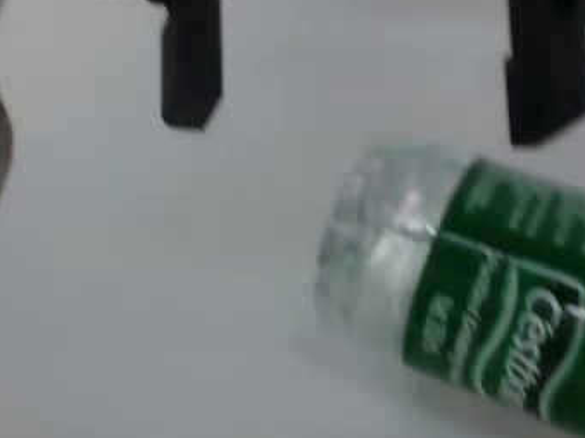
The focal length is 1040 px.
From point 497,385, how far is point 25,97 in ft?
0.664

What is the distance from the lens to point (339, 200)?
27.1 cm

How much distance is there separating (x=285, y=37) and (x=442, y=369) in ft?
0.525

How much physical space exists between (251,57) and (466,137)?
0.274 feet

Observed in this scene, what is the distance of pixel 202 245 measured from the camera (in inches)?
12.96

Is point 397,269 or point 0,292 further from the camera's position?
point 0,292

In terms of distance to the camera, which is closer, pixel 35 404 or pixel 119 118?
pixel 35 404

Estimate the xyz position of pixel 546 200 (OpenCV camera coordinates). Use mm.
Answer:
(63, -4, 261)

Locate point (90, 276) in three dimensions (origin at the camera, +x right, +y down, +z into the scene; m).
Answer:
(-0.063, 0.018, 0.325)

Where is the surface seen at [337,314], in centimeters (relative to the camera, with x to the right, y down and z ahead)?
(1.2, 2.5, 27.4)

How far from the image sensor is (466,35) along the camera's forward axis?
375 mm

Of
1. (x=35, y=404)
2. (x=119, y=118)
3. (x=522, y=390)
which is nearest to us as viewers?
(x=522, y=390)

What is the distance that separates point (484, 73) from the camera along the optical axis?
1.191 ft

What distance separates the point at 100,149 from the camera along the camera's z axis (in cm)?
35.5

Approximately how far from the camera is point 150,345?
1.015 ft

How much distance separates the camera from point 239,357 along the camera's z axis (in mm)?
305

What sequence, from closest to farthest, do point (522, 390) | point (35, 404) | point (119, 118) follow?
1. point (522, 390)
2. point (35, 404)
3. point (119, 118)

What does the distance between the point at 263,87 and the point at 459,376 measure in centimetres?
14.4

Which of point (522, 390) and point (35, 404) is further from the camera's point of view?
point (35, 404)

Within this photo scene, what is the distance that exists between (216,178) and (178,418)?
0.282 ft

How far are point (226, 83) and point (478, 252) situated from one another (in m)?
0.144

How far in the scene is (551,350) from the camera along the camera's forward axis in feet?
0.816

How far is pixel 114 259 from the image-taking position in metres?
0.329
